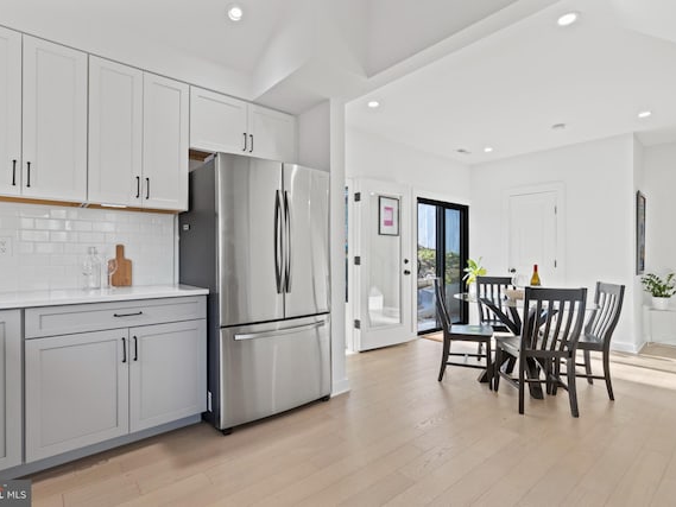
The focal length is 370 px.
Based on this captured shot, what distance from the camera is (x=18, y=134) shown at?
2.12 meters

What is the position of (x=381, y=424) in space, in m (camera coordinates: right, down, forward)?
(0.31, 1.21, 2.60)

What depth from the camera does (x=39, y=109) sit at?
7.16ft

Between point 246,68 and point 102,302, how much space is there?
2140 mm

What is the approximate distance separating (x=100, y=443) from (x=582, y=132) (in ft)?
18.9

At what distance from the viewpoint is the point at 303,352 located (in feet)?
9.36

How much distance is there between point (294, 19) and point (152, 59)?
1.06m

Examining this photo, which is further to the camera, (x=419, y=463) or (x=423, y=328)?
(x=423, y=328)

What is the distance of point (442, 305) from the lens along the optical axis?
345 centimetres

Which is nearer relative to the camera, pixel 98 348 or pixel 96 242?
pixel 98 348

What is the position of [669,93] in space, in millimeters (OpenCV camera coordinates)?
(3154, -1529, 3581)

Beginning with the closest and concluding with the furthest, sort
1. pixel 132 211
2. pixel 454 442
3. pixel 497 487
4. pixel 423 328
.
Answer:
pixel 497 487, pixel 454 442, pixel 132 211, pixel 423 328

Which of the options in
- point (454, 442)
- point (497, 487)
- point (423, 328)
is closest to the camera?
point (497, 487)

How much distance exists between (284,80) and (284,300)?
1.67 meters

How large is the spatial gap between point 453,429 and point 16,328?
8.74 ft

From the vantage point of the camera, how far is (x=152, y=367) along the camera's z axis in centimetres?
232

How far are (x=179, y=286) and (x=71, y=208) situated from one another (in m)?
0.91

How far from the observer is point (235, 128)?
9.94 ft

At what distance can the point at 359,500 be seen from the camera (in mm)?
1791

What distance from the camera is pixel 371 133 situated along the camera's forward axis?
4.77 metres

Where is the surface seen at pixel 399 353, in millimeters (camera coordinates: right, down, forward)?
(750, 1219, 4509)

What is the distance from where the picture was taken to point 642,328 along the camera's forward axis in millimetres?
4971

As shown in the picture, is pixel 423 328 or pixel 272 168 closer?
pixel 272 168
